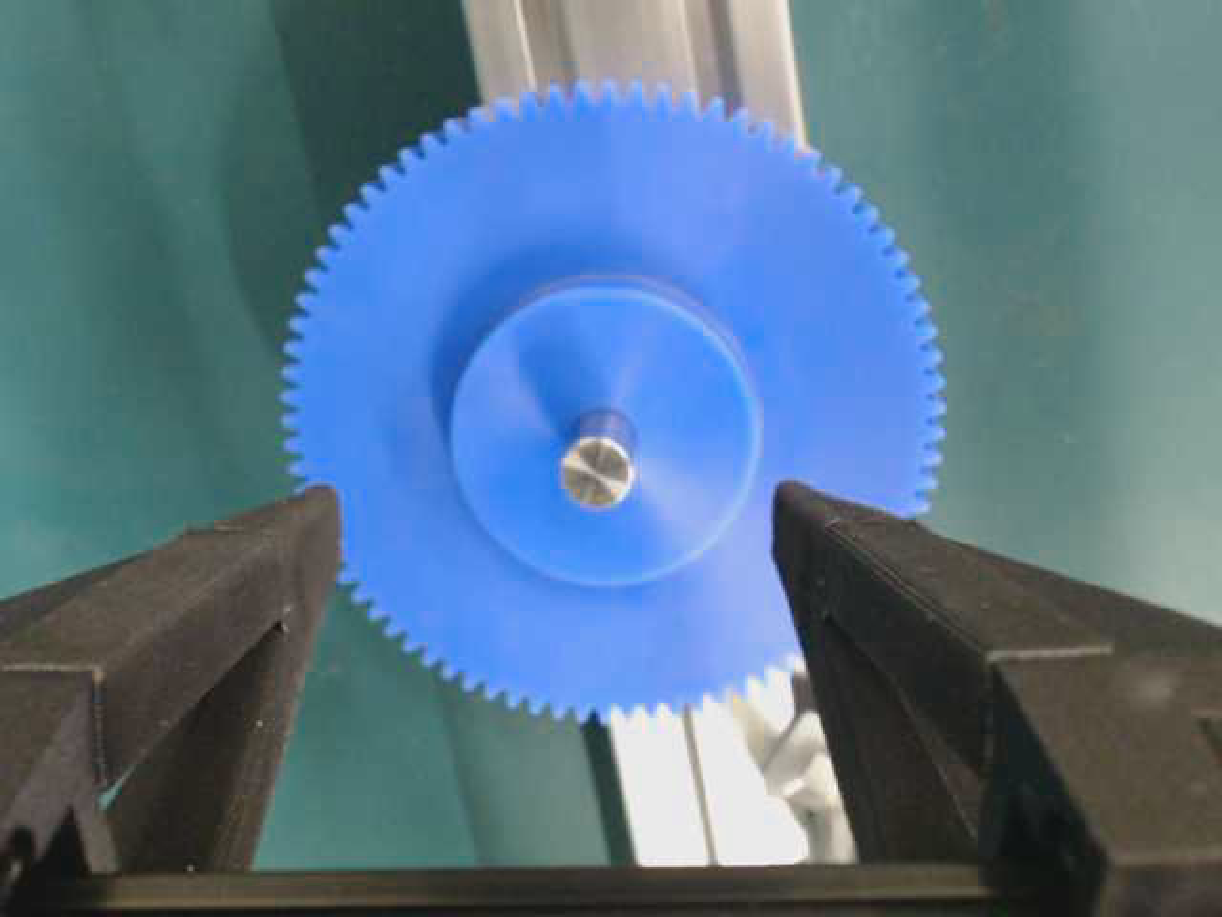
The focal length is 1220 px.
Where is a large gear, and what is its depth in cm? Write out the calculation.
Position in the image: (634, 262)
Endpoints: (392, 632), (815, 155)
Apparent size = √((815 - 392)² + (632 - 155)²) = 638 px
True size ≈ 12.4 cm
Depth = focal length · true size / apparent size = 1220 · 12.4 / 638 = 23.7 cm
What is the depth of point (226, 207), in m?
0.28
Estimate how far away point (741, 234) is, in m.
0.22
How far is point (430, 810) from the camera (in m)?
0.32
